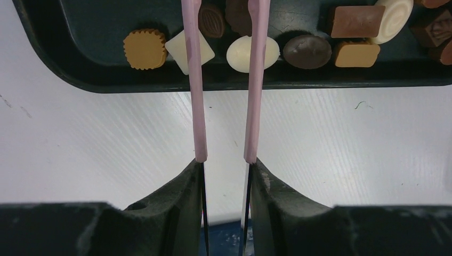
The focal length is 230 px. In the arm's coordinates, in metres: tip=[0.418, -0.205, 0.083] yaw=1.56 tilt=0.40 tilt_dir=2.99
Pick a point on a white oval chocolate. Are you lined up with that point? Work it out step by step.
White oval chocolate: pixel (239, 50)
Where the gripper would land: (222, 113)
Gap right in the image: about 0.013 m
Gap up in the image: about 0.057 m
Image right, in the arm's axes = (cos(yaw), sin(yaw)) = (cos(1.56), sin(1.56)) = (0.011, 1.000)
Image up, in the arm's axes = (-sin(yaw), cos(yaw)) = (-1.000, 0.011)
Move = gap right * image right + gap up * image up = 0.013 * (0.011, 1.000) + 0.057 * (-1.000, 0.011) = (-0.057, 0.014) m
Goal = tip + move = (0.418, -0.205) + (-0.057, 0.014) = (0.361, -0.191) m
Distance to move = sqrt((-0.057)^2 + 0.014^2) = 0.059 m
Lined up (within 0.02 m)? 0.059 >= 0.02, so no
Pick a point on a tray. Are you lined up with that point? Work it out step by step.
Tray: pixel (77, 30)
Where the gripper would land: (222, 113)
Gap right in the image: about -0.105 m
Gap up in the image: about 0.072 m
Image right, in the arm's axes = (cos(yaw), sin(yaw)) = (cos(1.56), sin(1.56)) = (0.011, 1.000)
Image up, in the arm's axes = (-sin(yaw), cos(yaw)) = (-1.000, 0.011)
Move = gap right * image right + gap up * image up = -0.105 * (0.011, 1.000) + 0.072 * (-1.000, 0.011) = (-0.073, -0.104) m
Goal = tip + move = (0.418, -0.205) + (-0.073, -0.104) = (0.345, -0.309) m
Distance to move = sqrt((-0.073)^2 + (-0.104)^2) = 0.127 m
Lined up (within 0.02 m)? 0.127 >= 0.02, so no
